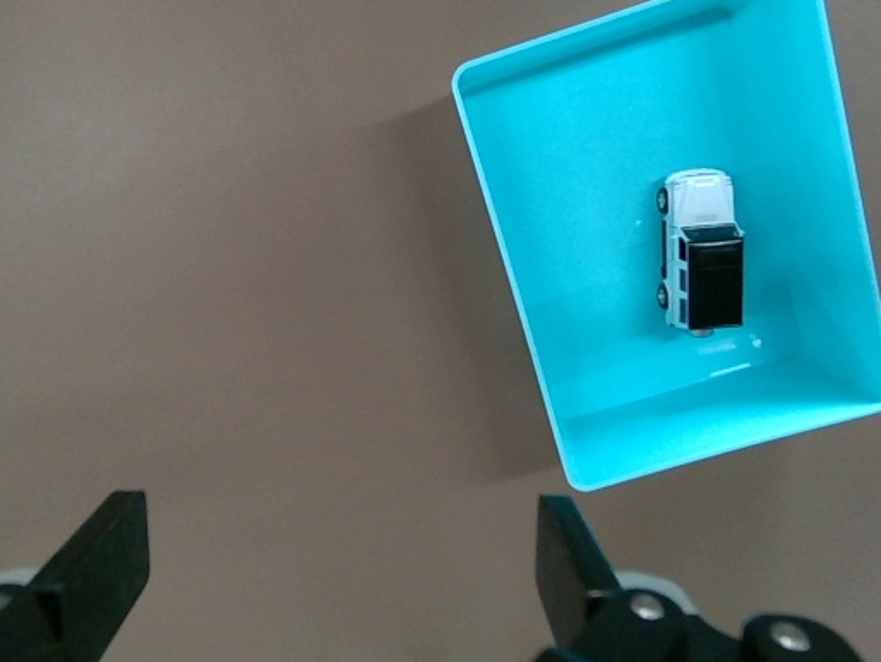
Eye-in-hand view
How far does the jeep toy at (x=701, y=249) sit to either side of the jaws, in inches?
9.9 in to the right
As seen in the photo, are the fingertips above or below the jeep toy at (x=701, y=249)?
below
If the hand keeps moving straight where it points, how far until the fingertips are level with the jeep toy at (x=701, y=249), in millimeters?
347 mm
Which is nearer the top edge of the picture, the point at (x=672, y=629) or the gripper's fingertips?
the gripper's fingertips
